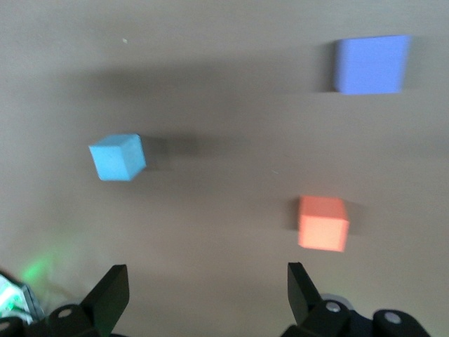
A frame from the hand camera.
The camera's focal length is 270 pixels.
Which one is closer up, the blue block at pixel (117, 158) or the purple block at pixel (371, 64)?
The purple block.
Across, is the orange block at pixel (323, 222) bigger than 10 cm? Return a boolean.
False
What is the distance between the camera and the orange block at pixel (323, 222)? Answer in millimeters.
Roughly 406 mm.
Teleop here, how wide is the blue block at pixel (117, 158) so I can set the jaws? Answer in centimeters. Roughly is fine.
Roughly 8 cm.
